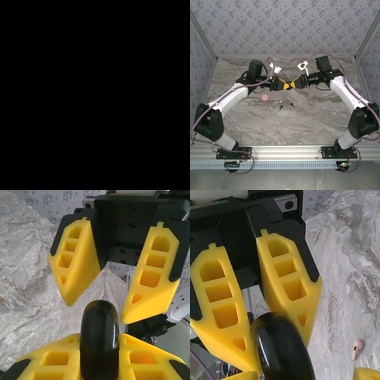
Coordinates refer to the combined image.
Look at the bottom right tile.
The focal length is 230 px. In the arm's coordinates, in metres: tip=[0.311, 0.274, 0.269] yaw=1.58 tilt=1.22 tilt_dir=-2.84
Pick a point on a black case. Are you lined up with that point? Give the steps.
Black case: pixel (282, 364)
Where the gripper would land if it went straight down: (305, 379)
Offset right in the picture ≈ 0.000 m
Offset up in the picture ≈ 0.002 m
Picture right, in the arm's axes = (cos(yaw), sin(yaw)) = (cos(1.58), sin(1.58)) = (-0.009, 1.000)
Picture up, in the arm's axes = (-sin(yaw), cos(yaw)) = (-1.000, -0.009)
Move = offset right × picture right + offset up × picture up = 0.000 × (-0.009, 1.000) + 0.002 × (-1.000, -0.009) = (-0.002, 0.000) m
New position = tip + move = (0.311, 0.274) + (-0.002, 0.000) = (0.309, 0.274) m
Length of the move = √((-0.002)² + 0.000²) = 0.002 m
Lined up (within 0.02 m)? 0.002 < 0.02, so yes
